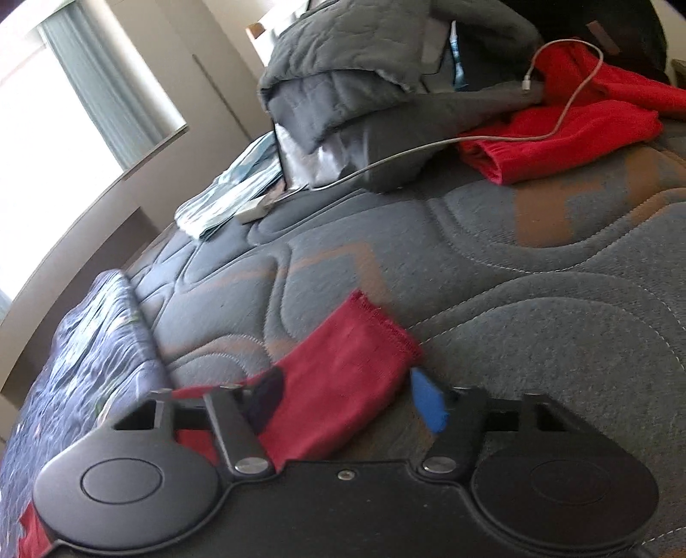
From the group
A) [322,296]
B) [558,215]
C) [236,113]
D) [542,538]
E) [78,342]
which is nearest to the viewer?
[542,538]

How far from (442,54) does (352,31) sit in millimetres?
99

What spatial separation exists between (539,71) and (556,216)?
24.9 cm

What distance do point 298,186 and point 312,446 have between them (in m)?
0.416

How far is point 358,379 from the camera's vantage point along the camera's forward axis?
0.169m

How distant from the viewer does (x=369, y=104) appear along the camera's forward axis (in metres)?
0.260

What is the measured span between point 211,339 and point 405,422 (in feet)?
0.785

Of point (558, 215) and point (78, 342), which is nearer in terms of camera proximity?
point (558, 215)

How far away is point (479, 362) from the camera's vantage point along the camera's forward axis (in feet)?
0.505

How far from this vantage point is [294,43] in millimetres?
285

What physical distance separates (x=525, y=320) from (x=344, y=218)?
23.4 centimetres

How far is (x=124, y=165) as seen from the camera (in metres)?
1.552

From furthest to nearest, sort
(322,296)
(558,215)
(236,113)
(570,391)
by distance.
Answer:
(236,113) → (322,296) → (558,215) → (570,391)

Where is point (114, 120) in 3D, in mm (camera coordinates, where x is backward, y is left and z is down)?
(-1402, 1487, -1113)

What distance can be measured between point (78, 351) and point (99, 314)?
0.368ft

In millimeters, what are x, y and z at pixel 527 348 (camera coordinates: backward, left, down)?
(-145, -92, 27)

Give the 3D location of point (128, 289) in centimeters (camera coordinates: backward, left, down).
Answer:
(-54.4, 44.8, -1.1)

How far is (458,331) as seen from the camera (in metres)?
0.176

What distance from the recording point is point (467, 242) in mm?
225

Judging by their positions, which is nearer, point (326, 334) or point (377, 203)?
point (326, 334)

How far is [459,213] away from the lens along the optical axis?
251mm

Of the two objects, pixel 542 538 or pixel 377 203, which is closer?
pixel 542 538

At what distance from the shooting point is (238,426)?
7.3cm
